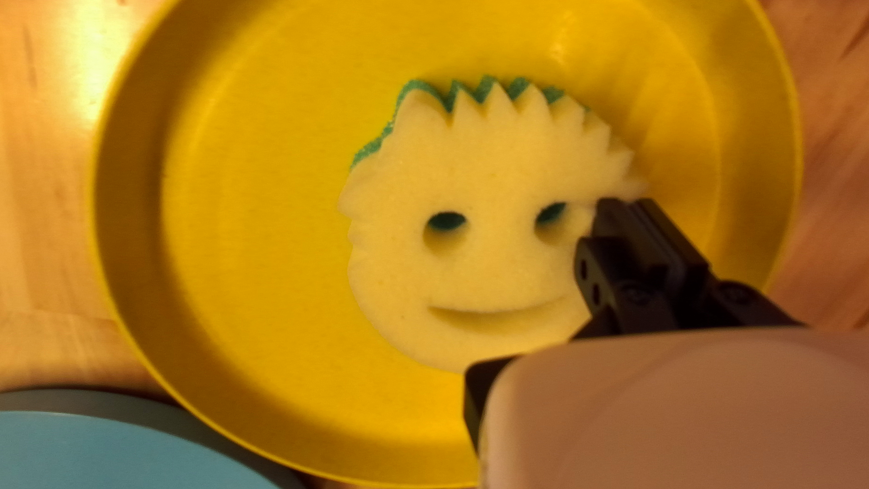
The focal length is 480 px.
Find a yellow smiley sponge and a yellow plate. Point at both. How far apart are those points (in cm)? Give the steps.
Yellow smiley sponge: at (484, 174), depth ≈ 14.4 cm
Yellow plate: at (260, 80), depth ≈ 16.1 cm
Gap in the image plane ≈ 8.1 cm
Depth gap = 16.1 - 14.4 = 1.7 cm
Total distance = sqrt(gap in the image plane^2 + depth gap^2) = sqrt(8.1^2 + 1.7^2) = 8.3 cm
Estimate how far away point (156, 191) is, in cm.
17.7
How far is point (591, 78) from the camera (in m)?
0.17
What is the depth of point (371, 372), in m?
0.23
